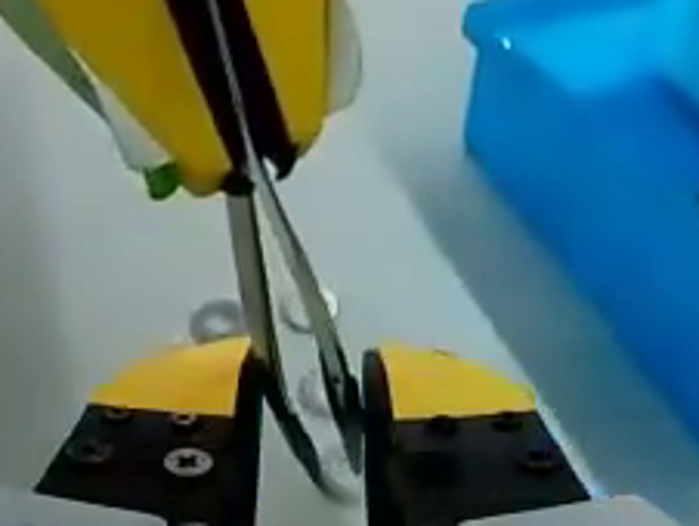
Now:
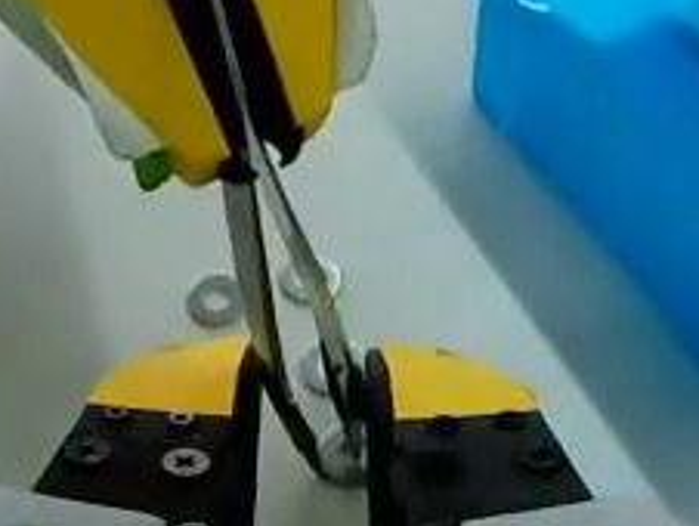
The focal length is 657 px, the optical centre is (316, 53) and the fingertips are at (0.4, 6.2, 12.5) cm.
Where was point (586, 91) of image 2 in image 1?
[571, 141]
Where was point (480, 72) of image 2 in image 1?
[473, 121]
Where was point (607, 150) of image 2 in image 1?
[590, 202]
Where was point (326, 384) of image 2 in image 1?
[325, 400]
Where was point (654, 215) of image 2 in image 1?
[629, 263]
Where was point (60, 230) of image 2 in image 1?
[55, 234]
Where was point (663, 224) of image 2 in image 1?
[637, 272]
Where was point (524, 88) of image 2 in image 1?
[513, 136]
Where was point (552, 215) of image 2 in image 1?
[533, 257]
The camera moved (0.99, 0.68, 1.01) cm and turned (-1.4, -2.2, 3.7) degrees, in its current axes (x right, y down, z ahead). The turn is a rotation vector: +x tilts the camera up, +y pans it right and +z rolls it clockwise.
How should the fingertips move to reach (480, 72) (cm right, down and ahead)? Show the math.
Match in image 1: (473, 121)
Lens distortion: small
Corrected for the turn = (473, 121) rotated by (1.4, 2.2, -3.7) degrees = (503, 94)
Shift in x = 503 − 480 = 23 px
Pixels from centre = 503 − 316 = 187 px
Depth = (focal length × move right − pixels from centre × move ahead) ÷ shift = (657 × 0.99 − 187 × 1.01) ÷ 23 = (650.43 − 188.87) ÷ 23 = 461.56 ÷ 23 = 20.1 cm
Right of the camera = (x − centre x) × depth ÷ focal length = (480 − 316) × 20.1 ÷ 657 = 5.0 cm
Down from the camera = (y − centre y) × depth ÷ focal length = (72 − 53) × 20.1 ÷ 657 = 0.6 cm
From the fingertips = (right, down, depth) − fingertips = (5.0, 0.6, 20.1) − (0.4, 6.2, 12.5) = (4.6, -5.6, 7.6) cm
Between the fingers? no
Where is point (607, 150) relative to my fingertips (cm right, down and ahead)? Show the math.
Match in image 1: (590, 202)
Lens distortion: too large to triangulate
Depth ≈ 15.1 cm
Right of the camera ≈ 7.3 cm
Down from the camera ≈ 2.4 cm
From the fingertips = (right, down, depth) − fingertips = (7.3, 2.4, 15.1) − (0.4, 6.2, 12.5) = (6.9, -3.8, 2.6) cm
Between the fingers? no
